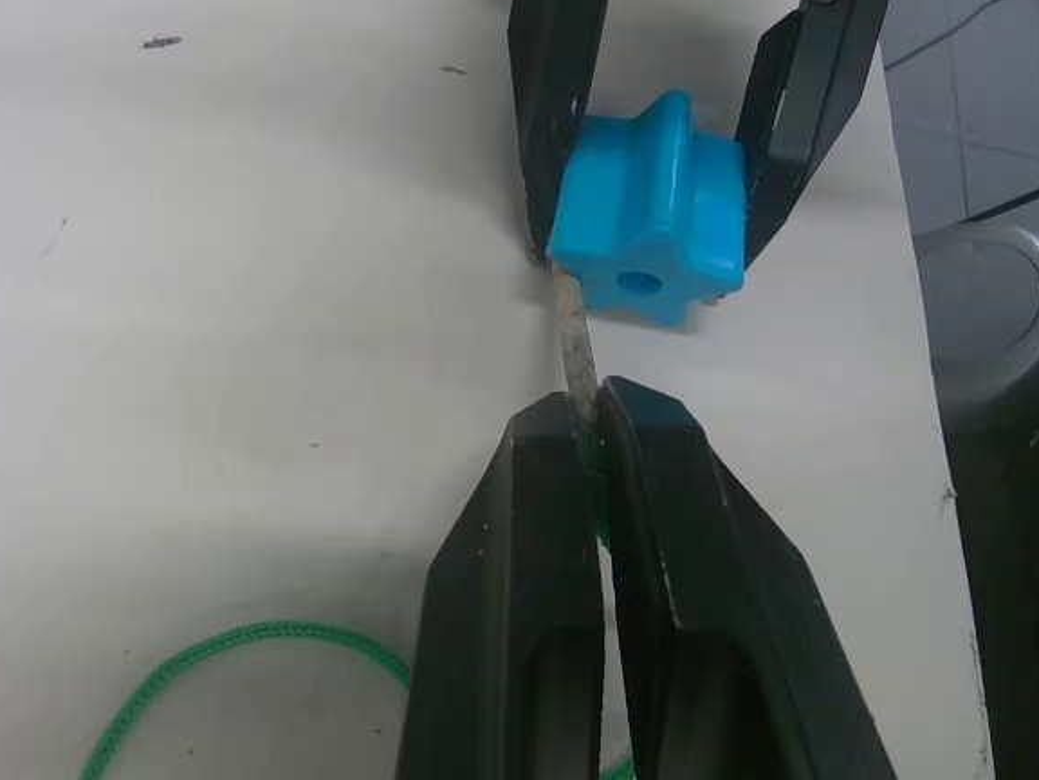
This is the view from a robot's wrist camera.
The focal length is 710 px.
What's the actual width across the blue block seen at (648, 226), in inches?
1.3
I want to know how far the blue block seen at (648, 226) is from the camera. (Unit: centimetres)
11.2
